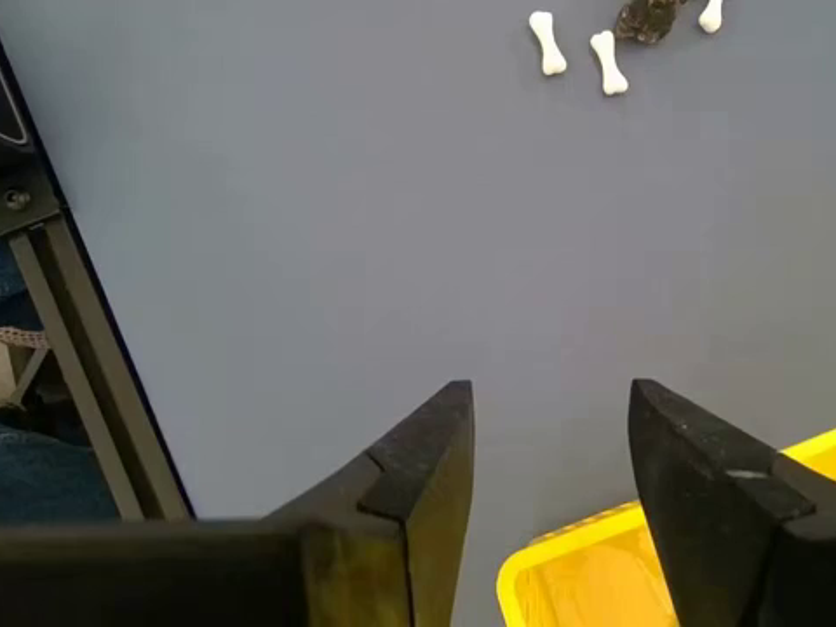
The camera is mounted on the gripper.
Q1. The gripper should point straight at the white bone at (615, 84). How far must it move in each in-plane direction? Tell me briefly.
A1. Move the gripper 1.3 in right and 2.4 in up.

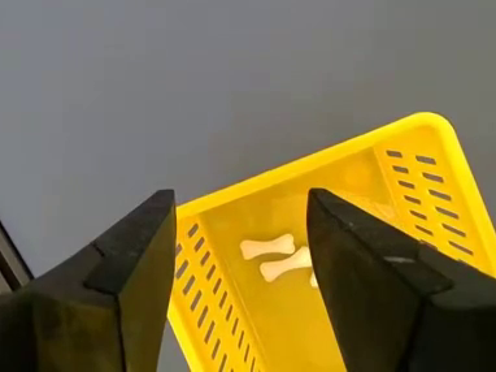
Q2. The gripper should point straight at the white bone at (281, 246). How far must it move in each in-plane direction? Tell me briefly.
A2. Move the gripper 1.0 in right and 2.5 in down.

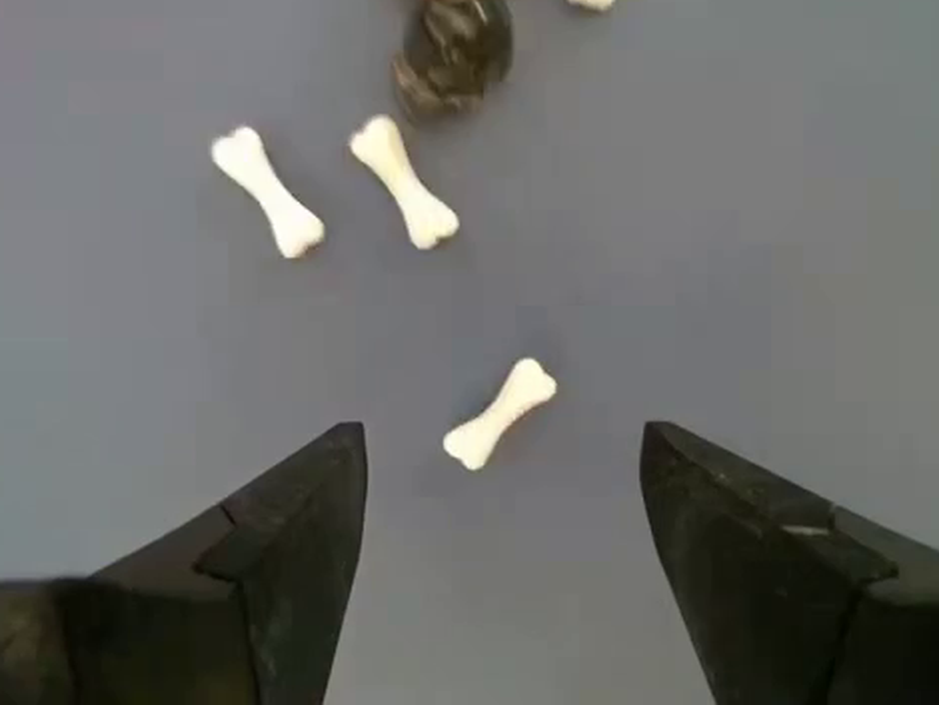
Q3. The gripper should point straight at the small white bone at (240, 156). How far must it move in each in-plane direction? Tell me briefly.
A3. Move the gripper 1.9 in left and 1.8 in up.

